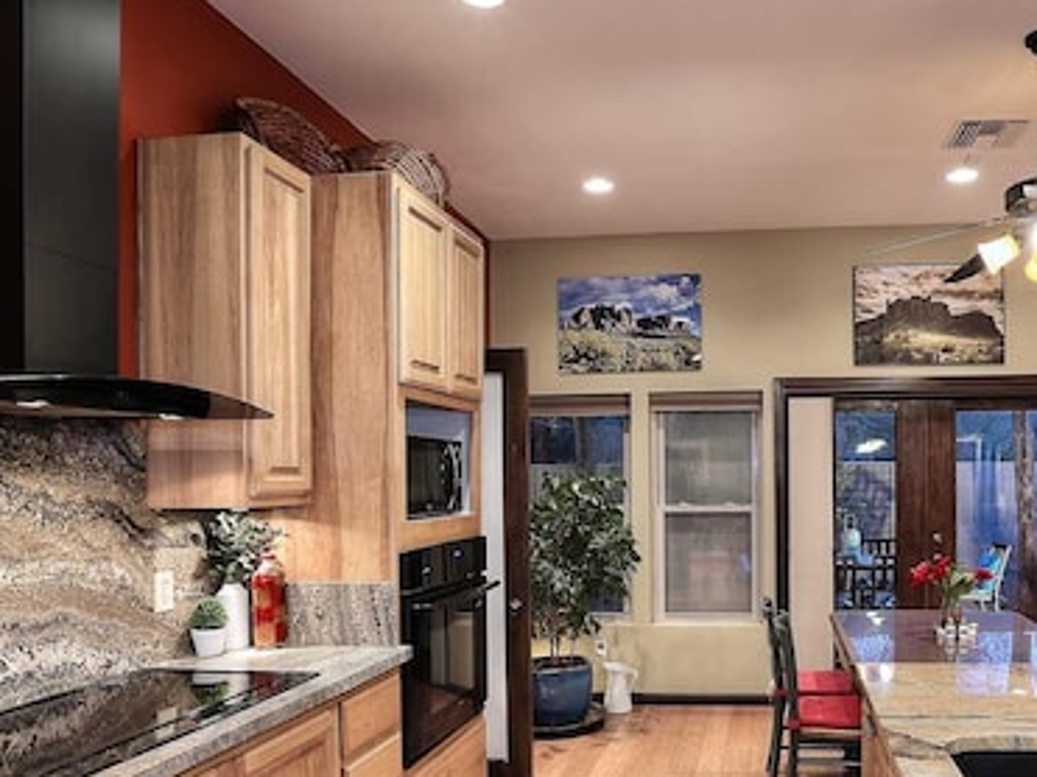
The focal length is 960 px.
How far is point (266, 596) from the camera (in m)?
3.053
